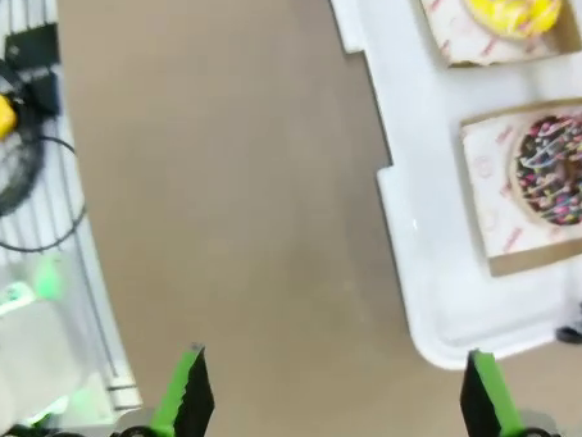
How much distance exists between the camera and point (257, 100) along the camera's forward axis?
385 millimetres

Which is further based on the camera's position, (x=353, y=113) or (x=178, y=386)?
(x=353, y=113)

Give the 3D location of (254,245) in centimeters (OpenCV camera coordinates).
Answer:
(-3.1, 2.3, 39.2)

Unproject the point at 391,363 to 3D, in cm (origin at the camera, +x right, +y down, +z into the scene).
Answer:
(8.8, 12.8, 39.2)

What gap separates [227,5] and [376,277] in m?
0.271

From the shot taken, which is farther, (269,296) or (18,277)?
(18,277)

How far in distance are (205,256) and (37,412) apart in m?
0.307

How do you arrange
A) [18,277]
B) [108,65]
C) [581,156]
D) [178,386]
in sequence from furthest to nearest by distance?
[18,277] → [108,65] → [581,156] → [178,386]

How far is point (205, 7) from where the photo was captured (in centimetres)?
38.2

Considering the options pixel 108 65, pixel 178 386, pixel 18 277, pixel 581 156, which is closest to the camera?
pixel 178 386

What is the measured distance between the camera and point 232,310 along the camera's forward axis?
396 mm

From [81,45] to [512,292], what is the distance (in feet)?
1.487

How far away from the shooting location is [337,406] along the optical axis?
0.397 meters

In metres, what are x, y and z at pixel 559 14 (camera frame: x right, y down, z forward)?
(0.236, -0.184, 0.339)

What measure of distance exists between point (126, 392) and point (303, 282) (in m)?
0.332

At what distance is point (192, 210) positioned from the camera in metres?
0.393

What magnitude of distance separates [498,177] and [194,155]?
10.25 inches

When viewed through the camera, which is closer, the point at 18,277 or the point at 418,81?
the point at 418,81

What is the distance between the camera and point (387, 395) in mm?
394

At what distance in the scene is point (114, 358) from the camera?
0.558 meters

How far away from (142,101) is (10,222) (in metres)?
0.313

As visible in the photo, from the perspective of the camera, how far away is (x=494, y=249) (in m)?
0.372

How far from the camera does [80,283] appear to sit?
552mm
